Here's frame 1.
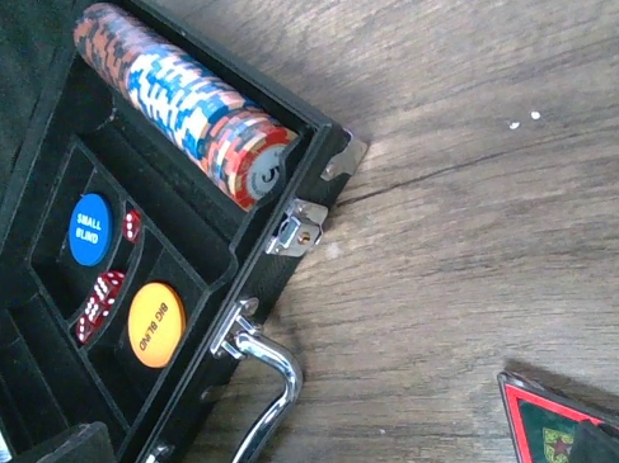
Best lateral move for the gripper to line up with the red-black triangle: right.
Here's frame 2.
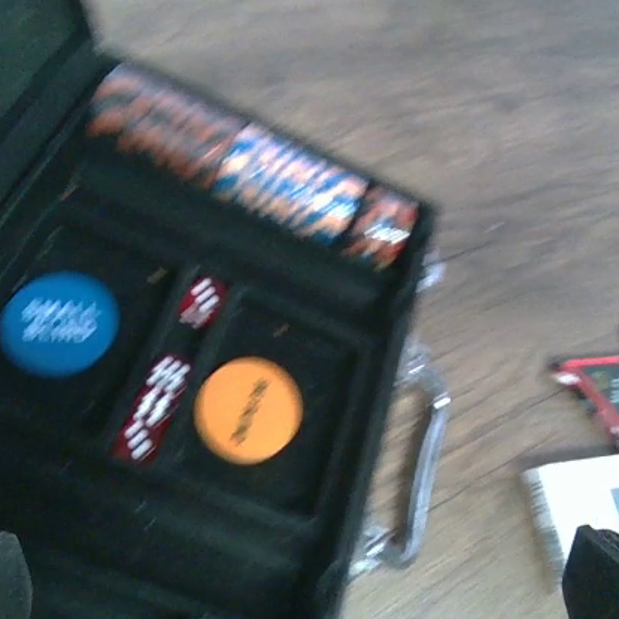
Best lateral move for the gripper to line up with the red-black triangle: right.
